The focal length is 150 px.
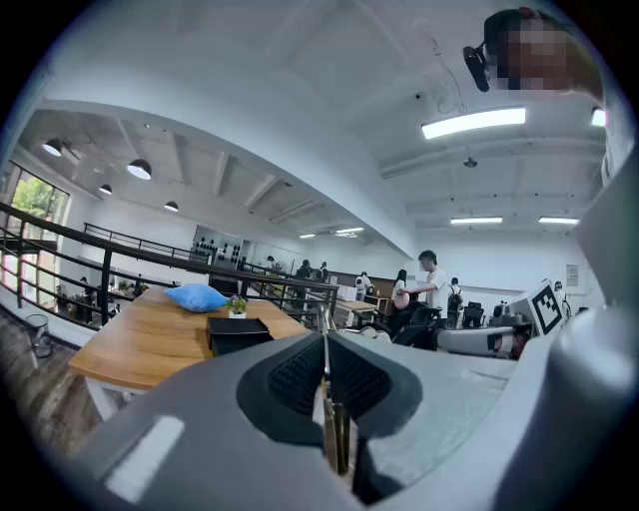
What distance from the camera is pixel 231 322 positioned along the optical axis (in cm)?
55.7

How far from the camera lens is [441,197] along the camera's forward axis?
9.358 feet

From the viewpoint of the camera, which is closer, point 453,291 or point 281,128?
point 281,128

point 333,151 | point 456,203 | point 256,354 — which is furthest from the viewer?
point 456,203

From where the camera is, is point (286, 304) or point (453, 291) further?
point (286, 304)

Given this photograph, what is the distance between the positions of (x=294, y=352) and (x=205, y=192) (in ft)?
22.427

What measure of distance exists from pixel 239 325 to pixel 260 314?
414mm

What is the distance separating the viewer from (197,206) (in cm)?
451.5

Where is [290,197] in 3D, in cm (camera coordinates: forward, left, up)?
(475.8, 102.6, 197.4)

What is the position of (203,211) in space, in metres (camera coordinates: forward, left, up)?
(4.665, 4.398, 1.695)

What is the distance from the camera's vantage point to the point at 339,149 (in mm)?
2037

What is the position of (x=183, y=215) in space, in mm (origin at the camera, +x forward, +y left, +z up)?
(4228, 4988, 1499)

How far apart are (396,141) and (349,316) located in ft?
9.701

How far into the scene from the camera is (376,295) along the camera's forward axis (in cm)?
471.5

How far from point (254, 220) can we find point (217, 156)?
3.057 metres

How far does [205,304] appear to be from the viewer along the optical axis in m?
0.632

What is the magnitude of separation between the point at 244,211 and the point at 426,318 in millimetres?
6559

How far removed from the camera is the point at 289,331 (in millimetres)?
792

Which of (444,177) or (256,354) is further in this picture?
(444,177)

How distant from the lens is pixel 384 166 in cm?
268.2

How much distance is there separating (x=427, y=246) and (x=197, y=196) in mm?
8043

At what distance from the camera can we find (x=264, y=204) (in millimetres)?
5495

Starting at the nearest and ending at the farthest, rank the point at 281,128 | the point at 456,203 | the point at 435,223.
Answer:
1. the point at 281,128
2. the point at 456,203
3. the point at 435,223
